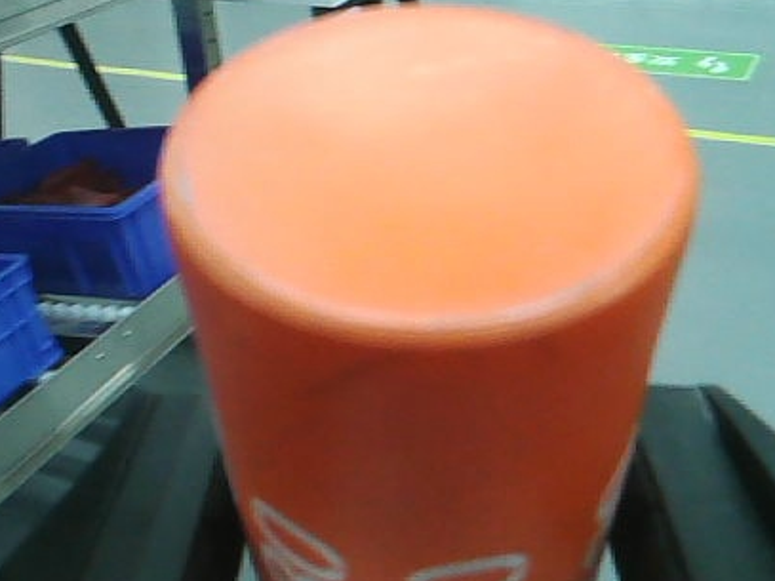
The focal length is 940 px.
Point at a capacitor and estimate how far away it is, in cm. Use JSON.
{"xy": [435, 341], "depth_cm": 7.0}
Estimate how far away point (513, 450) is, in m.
0.078
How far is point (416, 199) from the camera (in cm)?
7.8
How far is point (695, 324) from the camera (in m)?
2.233
